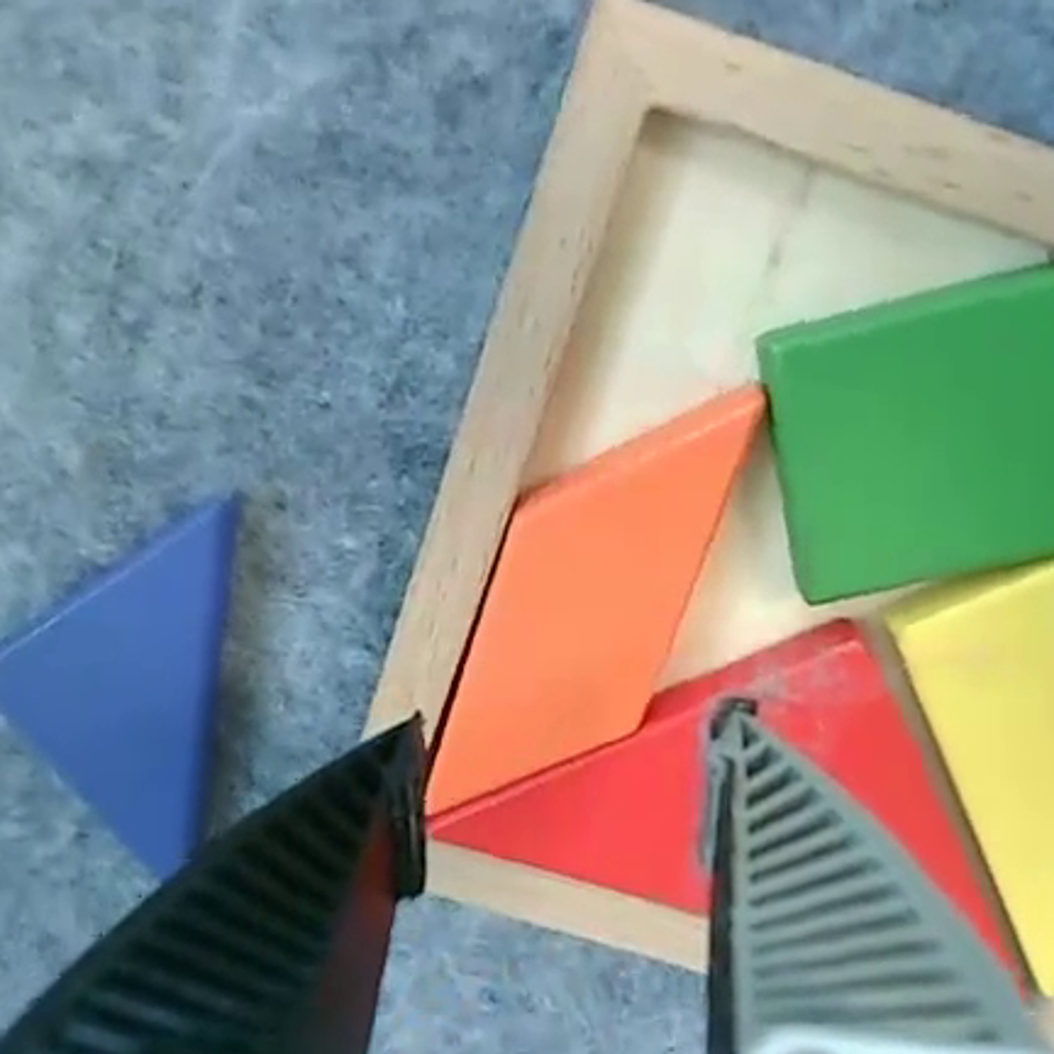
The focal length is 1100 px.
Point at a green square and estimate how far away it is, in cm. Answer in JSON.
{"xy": [930, 428], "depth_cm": 13.3}
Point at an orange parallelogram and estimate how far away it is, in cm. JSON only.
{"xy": [591, 598], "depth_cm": 14.4}
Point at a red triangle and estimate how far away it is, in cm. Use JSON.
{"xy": [842, 718], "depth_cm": 14.8}
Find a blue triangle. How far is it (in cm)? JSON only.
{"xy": [130, 672], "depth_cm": 15.2}
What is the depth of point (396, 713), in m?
0.154
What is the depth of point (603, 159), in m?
0.126
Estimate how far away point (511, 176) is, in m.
0.135
